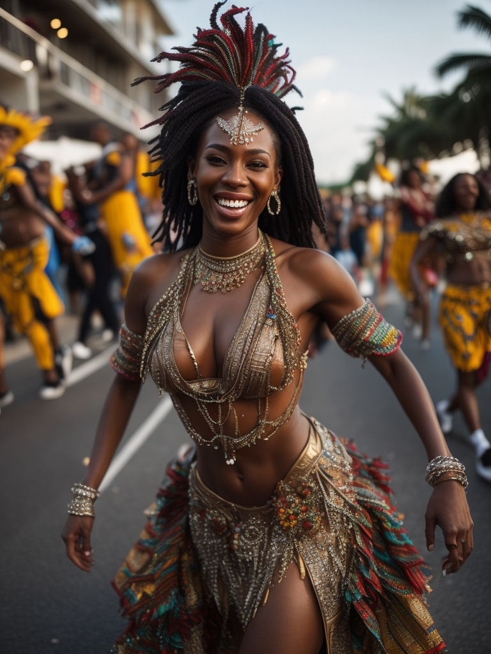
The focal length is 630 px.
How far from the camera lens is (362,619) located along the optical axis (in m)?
2.10

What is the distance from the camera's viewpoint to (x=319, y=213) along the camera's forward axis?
92.7 inches

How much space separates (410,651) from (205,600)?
74 cm

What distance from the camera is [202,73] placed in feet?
7.20

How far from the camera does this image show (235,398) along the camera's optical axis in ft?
6.68

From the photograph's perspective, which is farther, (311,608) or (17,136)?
(17,136)

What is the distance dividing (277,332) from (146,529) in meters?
1.10

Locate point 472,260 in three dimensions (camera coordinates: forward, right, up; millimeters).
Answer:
(4840, 1728, 509)

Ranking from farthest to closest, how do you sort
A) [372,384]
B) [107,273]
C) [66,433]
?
[107,273], [372,384], [66,433]

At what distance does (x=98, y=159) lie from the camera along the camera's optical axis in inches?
337

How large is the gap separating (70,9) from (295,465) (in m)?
25.6

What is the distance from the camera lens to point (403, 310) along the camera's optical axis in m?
12.4

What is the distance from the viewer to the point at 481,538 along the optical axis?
358cm

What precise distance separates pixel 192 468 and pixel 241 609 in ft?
1.81

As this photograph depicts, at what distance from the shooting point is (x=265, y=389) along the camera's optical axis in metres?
2.03

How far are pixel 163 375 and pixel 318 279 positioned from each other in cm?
60

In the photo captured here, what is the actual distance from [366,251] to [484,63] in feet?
44.7

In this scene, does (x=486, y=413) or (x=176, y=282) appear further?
(x=486, y=413)

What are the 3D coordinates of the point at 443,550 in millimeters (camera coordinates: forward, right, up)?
(3473, 1083, -1223)

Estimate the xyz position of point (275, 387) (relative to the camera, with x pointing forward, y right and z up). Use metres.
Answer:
(2.05, 0.10, -0.19)

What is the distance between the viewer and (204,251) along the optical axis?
2.25m

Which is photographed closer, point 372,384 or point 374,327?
point 374,327

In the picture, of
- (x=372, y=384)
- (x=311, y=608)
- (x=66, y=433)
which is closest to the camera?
(x=311, y=608)
